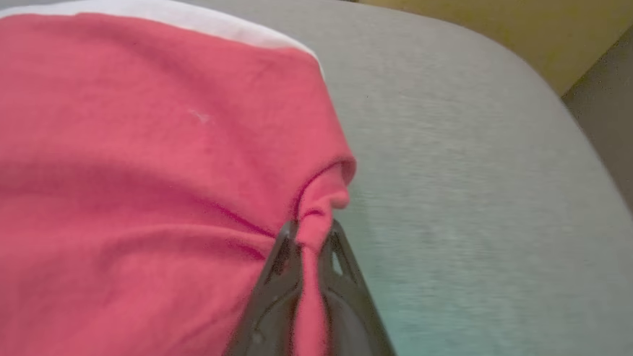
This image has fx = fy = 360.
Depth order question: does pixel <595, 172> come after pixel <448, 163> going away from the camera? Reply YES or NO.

YES

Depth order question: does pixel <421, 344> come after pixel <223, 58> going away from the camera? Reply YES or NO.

NO

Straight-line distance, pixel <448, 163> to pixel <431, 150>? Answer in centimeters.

1.1 cm

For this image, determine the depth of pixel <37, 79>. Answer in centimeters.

15.1 cm

